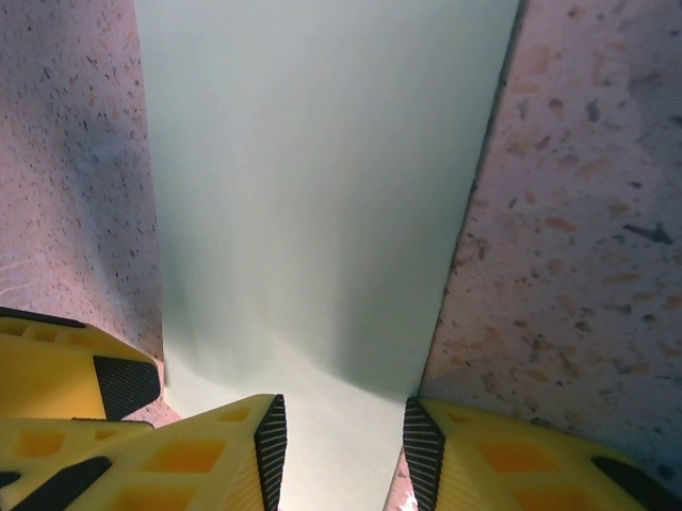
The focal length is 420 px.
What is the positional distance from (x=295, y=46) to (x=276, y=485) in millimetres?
89

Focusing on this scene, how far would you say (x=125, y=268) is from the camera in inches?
6.57

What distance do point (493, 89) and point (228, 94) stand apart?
0.204ft

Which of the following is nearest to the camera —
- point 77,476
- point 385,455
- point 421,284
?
point 77,476

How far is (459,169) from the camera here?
0.224 feet

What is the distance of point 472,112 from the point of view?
0.064 metres

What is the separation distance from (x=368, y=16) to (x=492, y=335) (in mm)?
59

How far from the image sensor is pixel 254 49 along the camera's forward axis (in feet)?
0.288

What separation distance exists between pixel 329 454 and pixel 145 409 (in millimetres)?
131

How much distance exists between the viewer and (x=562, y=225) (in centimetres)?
6.1

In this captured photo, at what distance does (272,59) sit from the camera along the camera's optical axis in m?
0.085

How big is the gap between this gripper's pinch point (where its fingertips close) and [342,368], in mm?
12

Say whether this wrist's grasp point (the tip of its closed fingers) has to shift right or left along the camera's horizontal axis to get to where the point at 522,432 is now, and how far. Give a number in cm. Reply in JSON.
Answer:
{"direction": "right", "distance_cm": 2.9}

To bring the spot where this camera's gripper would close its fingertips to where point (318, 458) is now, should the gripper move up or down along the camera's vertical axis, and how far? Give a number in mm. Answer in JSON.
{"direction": "down", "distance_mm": 24}

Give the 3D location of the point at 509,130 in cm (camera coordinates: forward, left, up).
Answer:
(6.1, -2.5, 1.9)

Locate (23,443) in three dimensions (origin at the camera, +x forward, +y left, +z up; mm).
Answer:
(101, 78, -45)

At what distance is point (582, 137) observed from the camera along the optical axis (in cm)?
5.6

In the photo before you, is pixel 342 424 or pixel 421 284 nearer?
pixel 421 284

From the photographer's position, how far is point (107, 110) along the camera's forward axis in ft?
0.445

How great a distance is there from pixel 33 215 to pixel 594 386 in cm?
26.2

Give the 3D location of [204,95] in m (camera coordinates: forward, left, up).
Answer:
(0.102, 0.034, 0.041)

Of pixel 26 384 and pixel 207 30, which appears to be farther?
pixel 26 384

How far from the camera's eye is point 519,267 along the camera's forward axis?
0.067 metres

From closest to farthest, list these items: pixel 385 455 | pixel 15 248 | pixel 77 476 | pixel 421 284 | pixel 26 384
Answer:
pixel 77 476 < pixel 421 284 < pixel 385 455 < pixel 26 384 < pixel 15 248

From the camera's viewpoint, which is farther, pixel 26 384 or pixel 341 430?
pixel 26 384

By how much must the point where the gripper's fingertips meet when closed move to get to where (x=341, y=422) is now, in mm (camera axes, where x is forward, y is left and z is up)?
(16, 2, -8)
